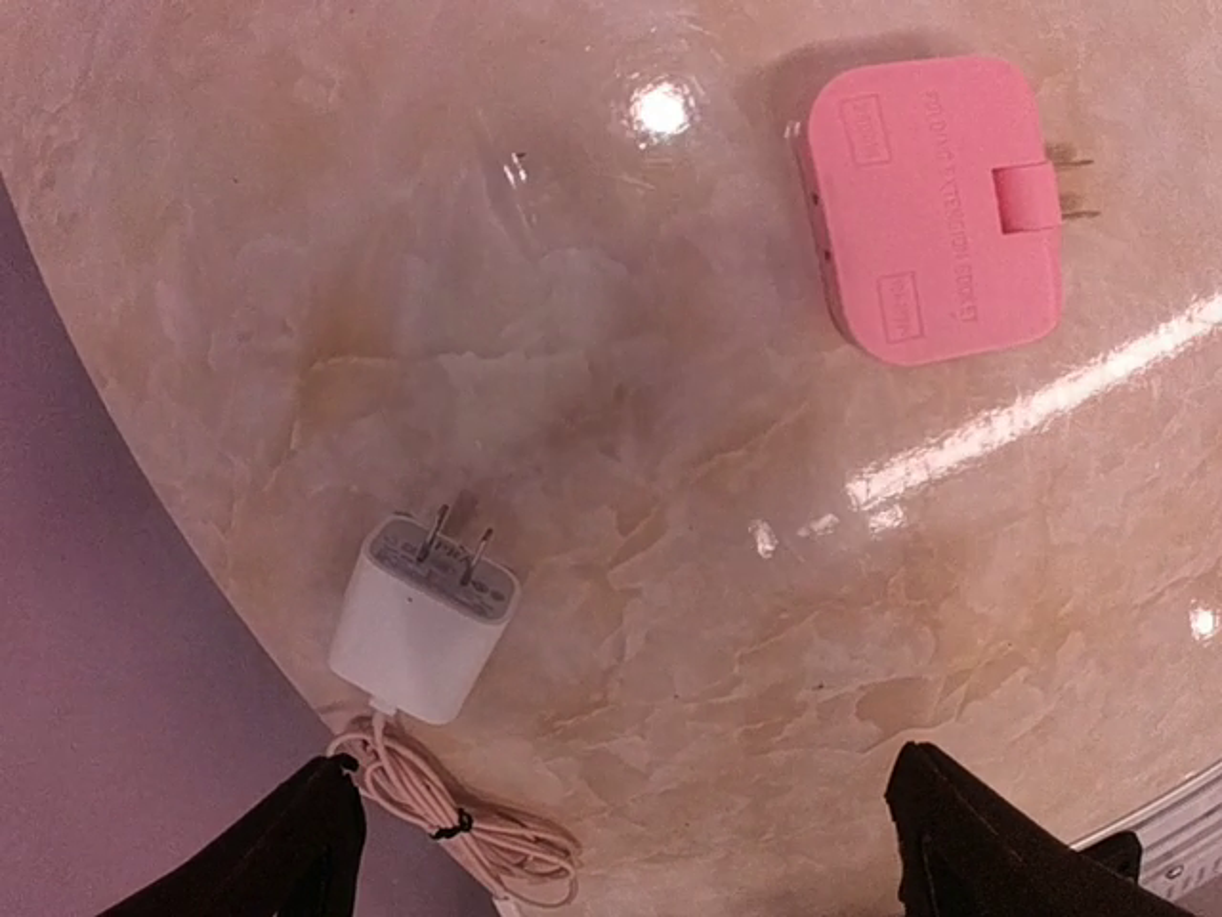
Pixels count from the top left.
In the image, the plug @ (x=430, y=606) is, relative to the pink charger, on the left.
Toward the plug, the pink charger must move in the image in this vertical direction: down.
